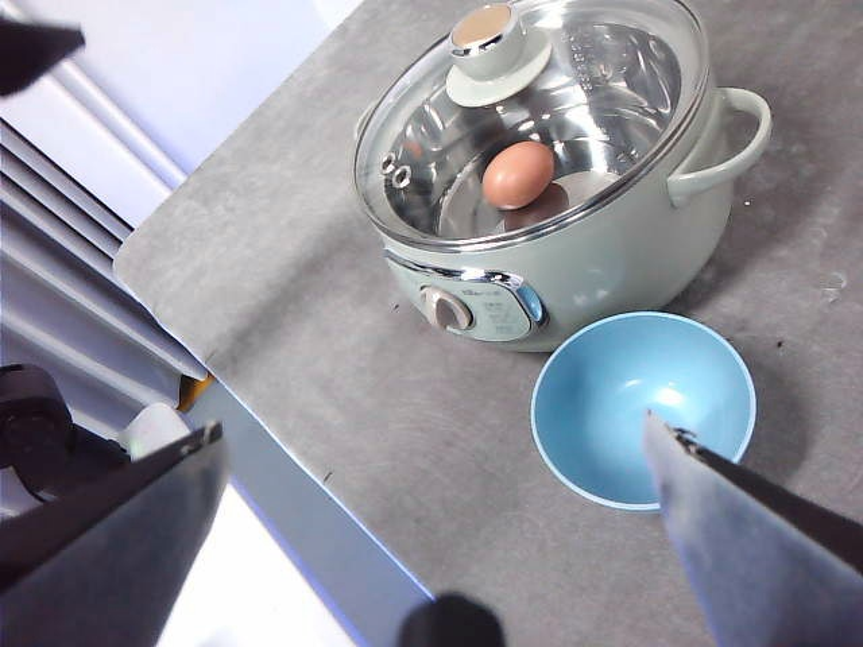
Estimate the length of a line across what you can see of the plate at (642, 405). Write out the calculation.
Actual size: about 12.1 cm
Opposite edges: (545, 463), (735, 351)
Apparent size = sqrt((735 - 545)^2 + (463 - 351)^2) = 221 px
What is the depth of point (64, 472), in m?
0.499
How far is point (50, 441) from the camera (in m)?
0.476
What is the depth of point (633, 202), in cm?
32.9
